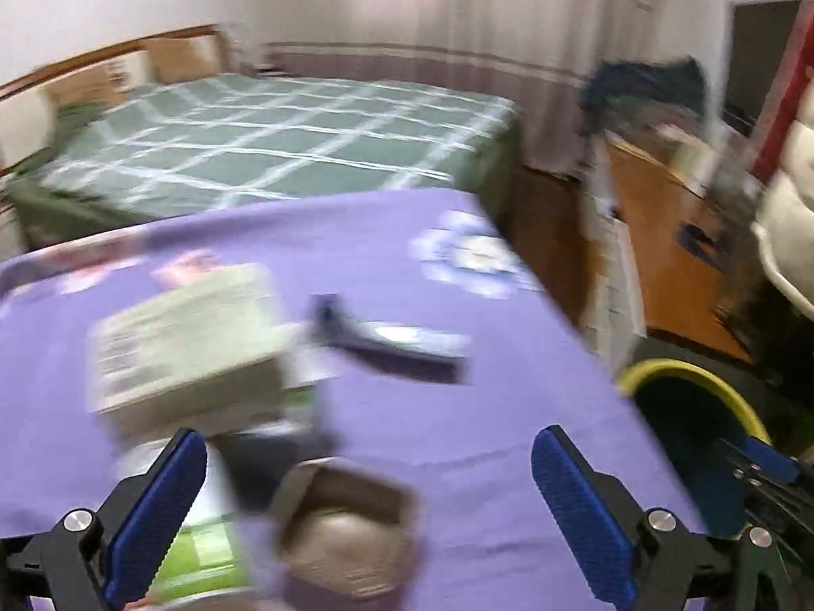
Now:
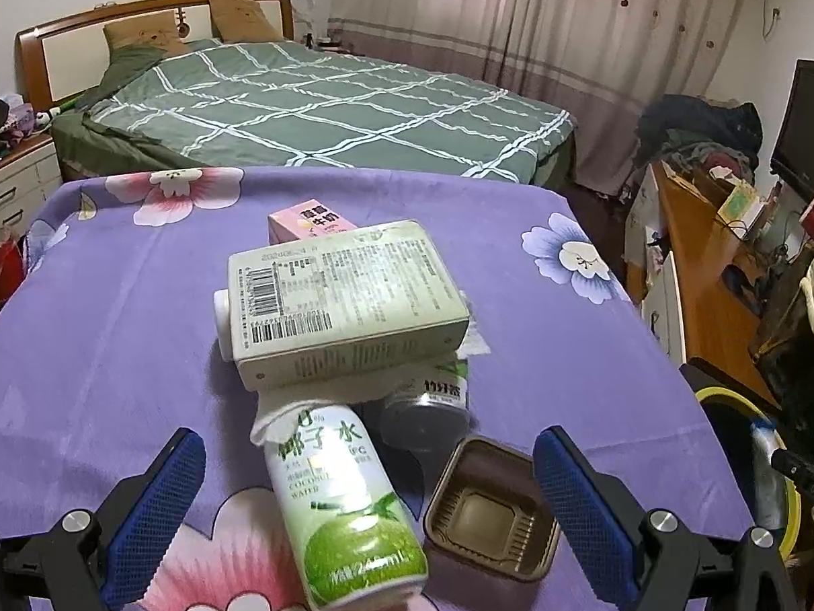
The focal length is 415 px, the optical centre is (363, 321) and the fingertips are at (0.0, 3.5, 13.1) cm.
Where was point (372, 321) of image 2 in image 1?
[202, 365]
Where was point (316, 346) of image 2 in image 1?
[156, 394]
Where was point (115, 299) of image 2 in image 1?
[43, 362]
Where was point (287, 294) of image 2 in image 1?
[141, 349]
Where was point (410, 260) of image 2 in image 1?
[240, 302]
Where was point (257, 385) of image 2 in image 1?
[128, 428]
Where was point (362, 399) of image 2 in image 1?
[212, 433]
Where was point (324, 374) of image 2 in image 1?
[178, 414]
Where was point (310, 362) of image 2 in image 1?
[158, 407]
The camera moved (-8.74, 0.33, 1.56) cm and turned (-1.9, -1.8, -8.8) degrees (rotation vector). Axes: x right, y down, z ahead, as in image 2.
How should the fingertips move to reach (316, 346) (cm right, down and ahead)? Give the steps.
Same point in image 1: (156, 394)
Lens distortion: too large to triangulate
Estimated depth ≈ 18.8 cm
Right of the camera = (x - centre x) · depth / focal length = (316 - 363) · 18.8 / 415 = -2.1 cm
Down from the camera = (y - centre y) · depth / focal length = (346 - 321) · 18.8 / 415 = 1.1 cm
Offset = (right, down, depth) - fingertips = (-2.1, 1.1, 18.8) - (0.0, 3.5, 13.1) = (-2.1, -2.4, 5.7) cm
Between the fingers? no
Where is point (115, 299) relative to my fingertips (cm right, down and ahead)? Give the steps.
Same point in image 1: (43, 362)
Lens distortion: too large to triangulate
Estimated depth ≈ 29.7 cm
Right of the camera ≈ -20.4 cm
Down from the camera ≈ -1.8 cm
Offset = (right, down, depth) - fingertips = (-20.4, -1.8, 29.7) - (0.0, 3.5, 13.1) = (-20.4, -5.3, 16.6) cm
Between the fingers? no
